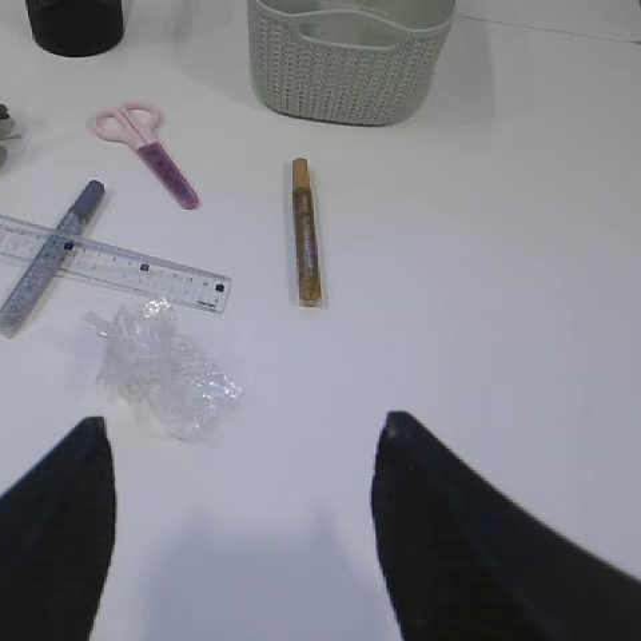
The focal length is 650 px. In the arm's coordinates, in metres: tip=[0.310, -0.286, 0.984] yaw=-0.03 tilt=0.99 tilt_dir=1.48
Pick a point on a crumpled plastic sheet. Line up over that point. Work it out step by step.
Crumpled plastic sheet: at (159, 367)
Spot straight below the gripper: (196, 602)
Offset right in the image ≈ -0.024 m
Offset up in the image ≈ 0.126 m
Image right, in the arm's axes = (cos(yaw), sin(yaw)) = (cos(-0.03), sin(-0.03)) = (1.000, -0.030)
Image up, in the arm's axes = (-sin(yaw), cos(yaw)) = (0.030, 1.000)
Move = offset right × image right + offset up × image up = -0.024 × (1.000, -0.030) + 0.126 × (0.030, 1.000) = (-0.020, 0.127) m
Goal = tip + move = (0.310, -0.286) + (-0.020, 0.127) = (0.290, -0.159) m
Distance to move = √((-0.020)² + 0.127²) = 0.129 m
Lined up before the move (within 0.02 m)? 0.129 ≥ 0.02, so no
